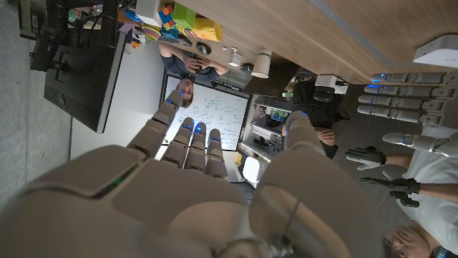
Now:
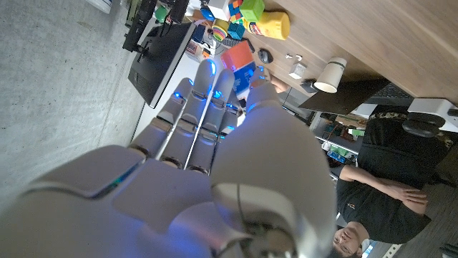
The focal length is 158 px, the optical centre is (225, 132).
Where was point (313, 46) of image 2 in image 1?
[244, 41]
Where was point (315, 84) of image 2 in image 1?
[251, 73]
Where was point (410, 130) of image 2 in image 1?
[318, 99]
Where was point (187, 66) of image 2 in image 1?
hidden
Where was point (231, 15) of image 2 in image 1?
[164, 22]
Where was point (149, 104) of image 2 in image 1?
[95, 130]
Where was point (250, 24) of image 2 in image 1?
[185, 29]
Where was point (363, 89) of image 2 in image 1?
[286, 72]
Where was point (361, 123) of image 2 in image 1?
[290, 87]
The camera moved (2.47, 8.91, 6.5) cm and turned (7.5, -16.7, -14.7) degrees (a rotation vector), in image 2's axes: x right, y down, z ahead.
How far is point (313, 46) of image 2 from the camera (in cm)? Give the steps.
In image 1: (244, 41)
Lens distortion: small, but non-square pixels can throw off triangulation
Estimated depth ≈ 62.8 cm
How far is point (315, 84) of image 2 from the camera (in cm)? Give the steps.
In image 1: (251, 73)
Lens distortion: small, but non-square pixels can throw off triangulation
Estimated depth ≈ 67.8 cm
